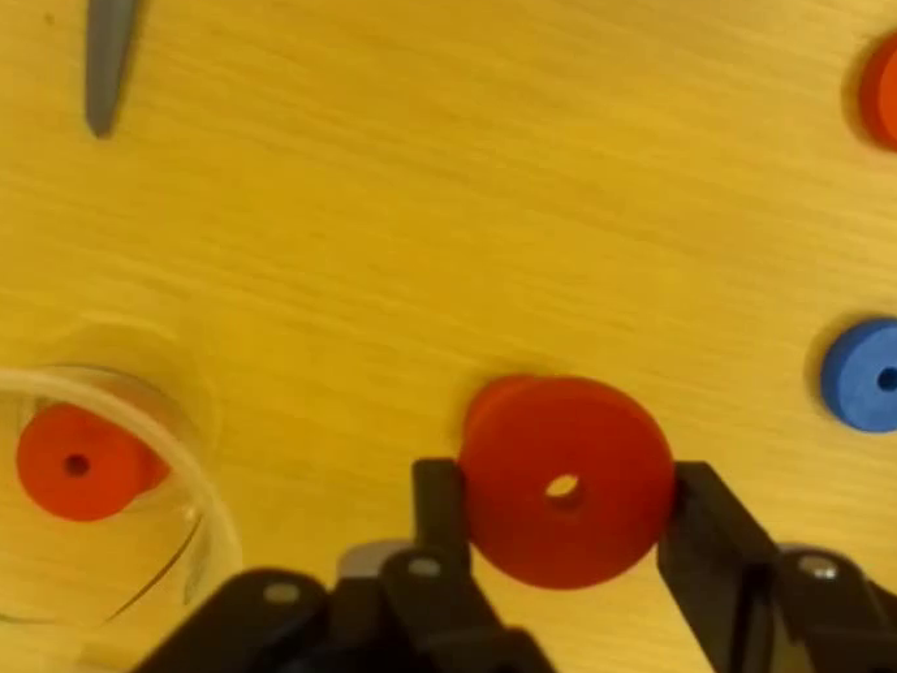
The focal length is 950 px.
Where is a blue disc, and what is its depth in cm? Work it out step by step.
Pixel: (883, 365)
Edges: (882, 318), (882, 431)
Size in pixels = 431 - 318 = 113 px
Real size ≈ 3.7 cm
Depth = focal length * real size / size in pixels = 950 * 3.7 / 113 = 31.1 cm
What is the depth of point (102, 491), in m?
0.284
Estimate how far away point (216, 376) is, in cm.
29.8
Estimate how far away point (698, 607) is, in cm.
15.1
